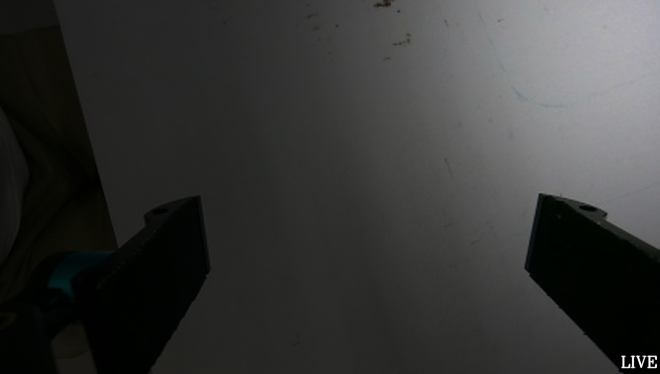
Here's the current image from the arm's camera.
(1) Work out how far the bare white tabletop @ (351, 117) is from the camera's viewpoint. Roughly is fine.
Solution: 9 inches
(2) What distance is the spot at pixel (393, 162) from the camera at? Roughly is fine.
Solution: 9 inches
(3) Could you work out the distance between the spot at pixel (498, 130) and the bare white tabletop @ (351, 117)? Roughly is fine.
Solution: 4 inches
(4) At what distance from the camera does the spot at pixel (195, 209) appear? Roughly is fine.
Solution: 4 inches
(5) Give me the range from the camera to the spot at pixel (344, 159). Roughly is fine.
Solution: 9 inches
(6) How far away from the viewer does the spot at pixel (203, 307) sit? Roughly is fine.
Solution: 9 inches
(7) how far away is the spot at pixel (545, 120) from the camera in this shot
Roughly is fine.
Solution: 9 inches
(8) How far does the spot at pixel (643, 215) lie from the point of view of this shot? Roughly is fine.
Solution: 9 inches
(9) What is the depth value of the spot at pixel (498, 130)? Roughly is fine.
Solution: 9 inches
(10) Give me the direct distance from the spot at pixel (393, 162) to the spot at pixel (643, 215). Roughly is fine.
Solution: 7 inches
